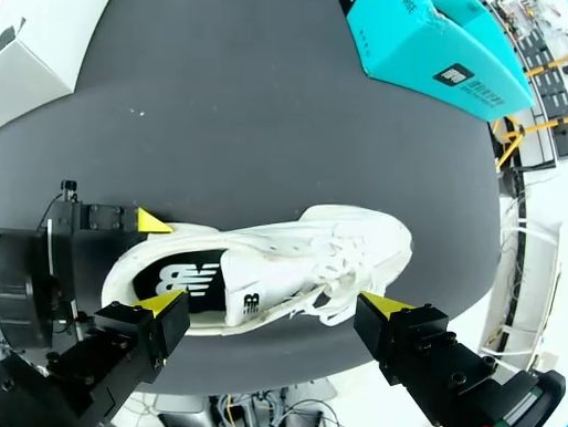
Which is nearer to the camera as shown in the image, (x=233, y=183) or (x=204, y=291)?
(x=204, y=291)

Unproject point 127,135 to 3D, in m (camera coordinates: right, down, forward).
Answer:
(-0.172, -0.086, 0.207)

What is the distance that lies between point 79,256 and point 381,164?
15.29 inches

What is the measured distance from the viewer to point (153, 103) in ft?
0.700

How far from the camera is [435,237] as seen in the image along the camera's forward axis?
12.00 inches

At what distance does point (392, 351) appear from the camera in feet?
0.237

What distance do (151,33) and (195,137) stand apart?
0.184 metres

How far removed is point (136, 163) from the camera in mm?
210

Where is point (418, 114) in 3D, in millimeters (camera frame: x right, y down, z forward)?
(214, -155, 303)

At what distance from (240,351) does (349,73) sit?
0.380 metres

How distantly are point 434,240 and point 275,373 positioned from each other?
294mm

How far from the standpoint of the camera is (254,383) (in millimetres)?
237

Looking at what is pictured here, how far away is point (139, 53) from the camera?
20.6cm

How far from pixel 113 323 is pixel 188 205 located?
6.86 inches

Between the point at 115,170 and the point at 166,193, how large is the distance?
68 millimetres

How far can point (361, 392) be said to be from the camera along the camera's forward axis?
1120mm

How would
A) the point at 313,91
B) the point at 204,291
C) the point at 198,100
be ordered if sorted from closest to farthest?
the point at 204,291 < the point at 198,100 < the point at 313,91

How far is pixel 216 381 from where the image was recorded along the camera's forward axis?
0.225 metres

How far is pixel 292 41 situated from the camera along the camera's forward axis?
0.834 ft

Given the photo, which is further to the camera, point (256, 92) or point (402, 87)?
point (402, 87)

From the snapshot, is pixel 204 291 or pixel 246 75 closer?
pixel 204 291

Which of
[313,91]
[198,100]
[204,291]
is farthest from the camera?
[313,91]

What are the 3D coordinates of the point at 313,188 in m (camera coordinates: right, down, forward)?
(0.032, -0.027, 0.256)
